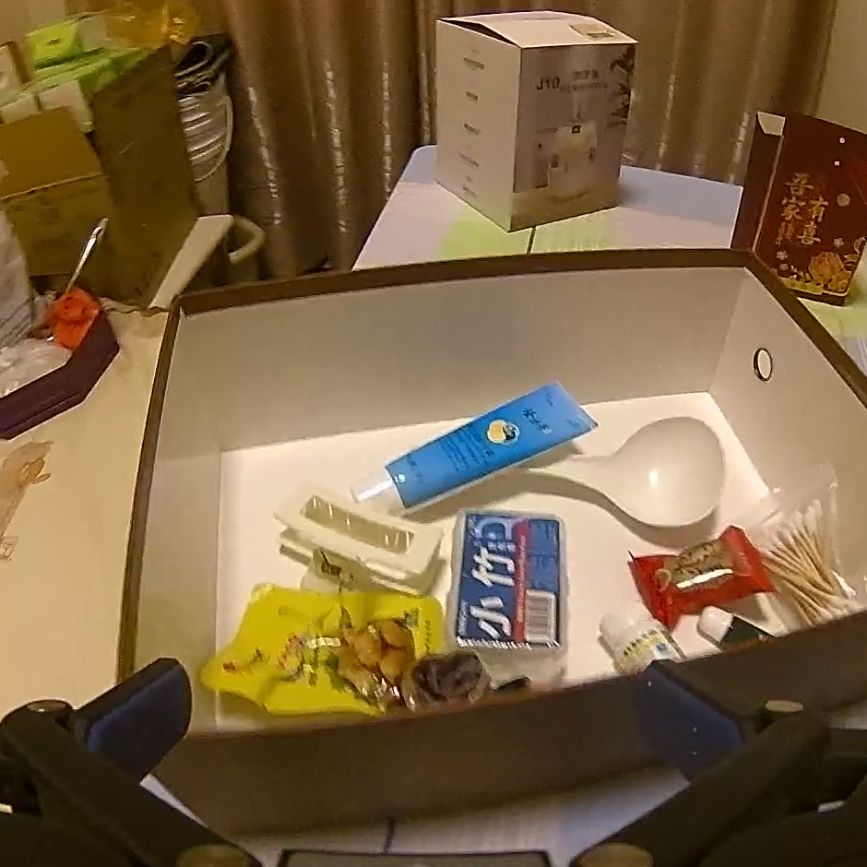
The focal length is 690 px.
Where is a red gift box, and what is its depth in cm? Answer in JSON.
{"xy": [813, 207], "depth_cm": 46.6}
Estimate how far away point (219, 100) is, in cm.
129.9
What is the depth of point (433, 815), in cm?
27.3
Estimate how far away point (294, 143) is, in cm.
156.9
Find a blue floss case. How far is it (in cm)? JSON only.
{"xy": [508, 595], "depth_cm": 31.3}
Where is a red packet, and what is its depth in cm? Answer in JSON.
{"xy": [702, 576], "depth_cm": 32.1}
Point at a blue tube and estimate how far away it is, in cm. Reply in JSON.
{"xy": [485, 443], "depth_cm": 37.6}
